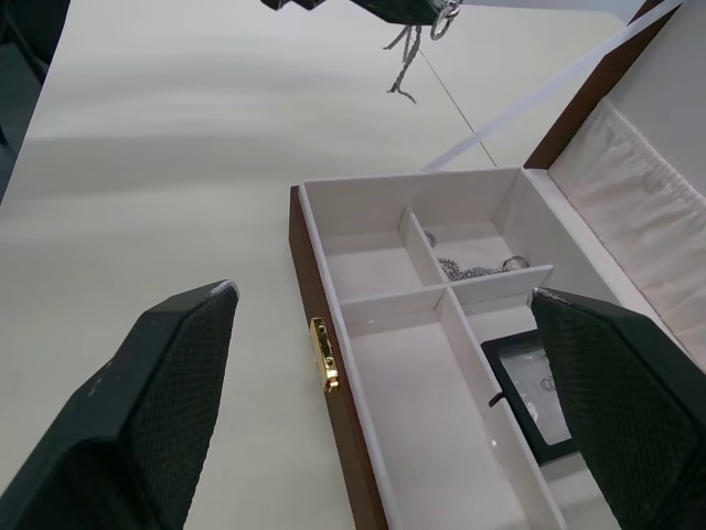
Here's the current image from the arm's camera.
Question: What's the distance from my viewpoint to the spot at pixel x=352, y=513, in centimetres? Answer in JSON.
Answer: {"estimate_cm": 20.5}

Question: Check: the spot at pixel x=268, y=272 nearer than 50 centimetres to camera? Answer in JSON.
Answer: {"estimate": true}

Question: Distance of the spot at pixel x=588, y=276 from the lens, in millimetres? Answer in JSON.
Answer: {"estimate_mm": 271}

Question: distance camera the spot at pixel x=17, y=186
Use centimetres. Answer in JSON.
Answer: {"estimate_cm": 31.0}

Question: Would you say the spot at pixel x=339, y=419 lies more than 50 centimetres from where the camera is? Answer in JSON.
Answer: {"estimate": false}

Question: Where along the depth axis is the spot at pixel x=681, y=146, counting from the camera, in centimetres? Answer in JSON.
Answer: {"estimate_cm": 24.2}

